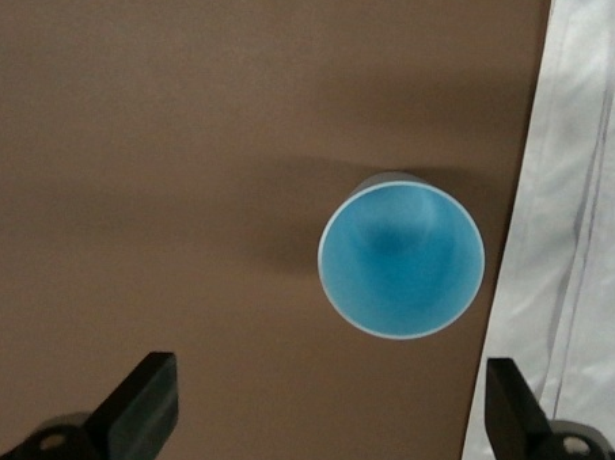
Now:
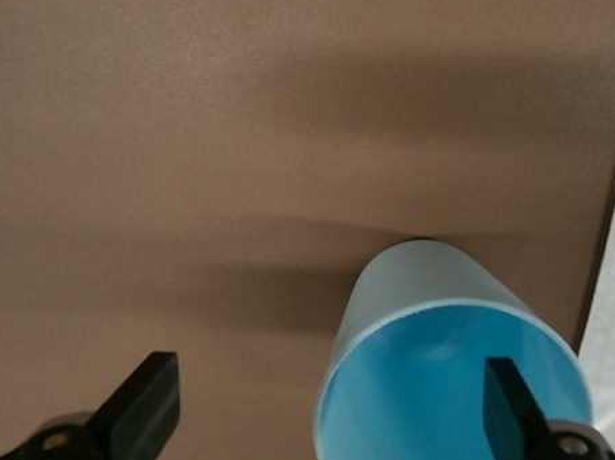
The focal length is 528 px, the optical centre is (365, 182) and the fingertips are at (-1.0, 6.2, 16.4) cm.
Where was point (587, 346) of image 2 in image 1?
[508, 249]
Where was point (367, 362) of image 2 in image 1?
[351, 247]
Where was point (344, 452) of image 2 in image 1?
[337, 284]
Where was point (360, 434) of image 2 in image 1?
[347, 283]
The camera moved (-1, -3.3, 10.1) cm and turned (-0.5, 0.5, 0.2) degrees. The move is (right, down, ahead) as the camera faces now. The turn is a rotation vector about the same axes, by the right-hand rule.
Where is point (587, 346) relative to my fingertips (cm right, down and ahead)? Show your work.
Match in image 1: (508, 249)
Lens distortion: small
Without the rotation = (508, 249) rotated by (0.5, -0.5, -0.2) degrees = (503, 244)
Parallax in y = 244 − 346 = -102 px
Pixels from centre = 244 − 182 = 62 px
Depth = (focal length × move down − pixels from centre × move ahead) ÷ parallax = (528 × (-3.3) − 62 × 10.1) ÷ (-102) = (-1742.4 − 626.2) ÷ (-102) = -2368.6 ÷ (-102) = 23.2 cm
Right of the camera = (x − centre x) × depth ÷ focal length = (587 − 365) × 23.2 ÷ 528 = 9.8 cm
Down from the camera = (y − centre y) × depth ÷ focal length = (346 − 182) × 23.2 ÷ 528 = 7.2 cm
From the fingertips = (right, down, depth) − fingertips = (9.8, 7.2, 23.2) − (-1.0, 6.2, 16.4) = (10.8, 1.0, 6.8) cm
Would the fingertips close on that exact spot? no
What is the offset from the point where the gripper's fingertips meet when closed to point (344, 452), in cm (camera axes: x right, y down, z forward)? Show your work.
Match in image 1: (337, 284)
Lens distortion: small
Without the rotation = (337, 284) rotated by (0.5, -0.5, -0.2) degrees = (333, 279)
Parallax in y = 279 − 452 = -173 px
Pixels from centre = 279 − 182 = 97 px
Depth = (focal length × move down − pixels from centre × move ahead) ÷ parallax = (528 × (-3.3) − 97 × 10.1) ÷ (-173) = (-1742.4 − 979.7) ÷ (-173) = -2722.1 ÷ (-173) = 15.7 cm
Right of the camera = (x − centre x) × depth ÷ focal length = (344 − 365) × 15.7 ÷ 528 = -0.6 cm
Down from the camera = (y − centre y) × depth ÷ focal length = (452 − 182) × 15.7 ÷ 528 = 8.0 cm
From the fingertips = (right, down, depth) − fingertips = (-0.6, 8.0, 15.7) − (-1.0, 6.2, 16.4) = (0.4, 1.8, -0.7) cm
Would the fingertips close on that exact spot? no
